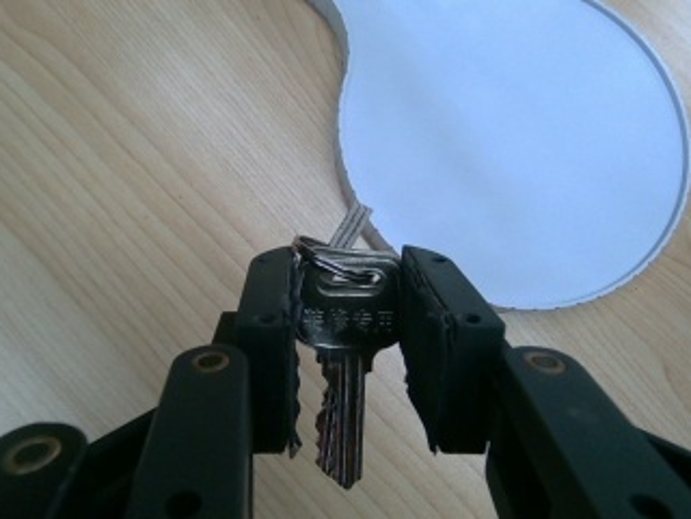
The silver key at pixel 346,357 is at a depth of 10.0 cm.
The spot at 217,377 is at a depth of 6.7 cm.
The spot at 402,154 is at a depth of 21.8 cm.
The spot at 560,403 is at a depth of 6.5 cm.
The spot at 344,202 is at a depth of 22.4 cm.
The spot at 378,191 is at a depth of 21.3 cm.
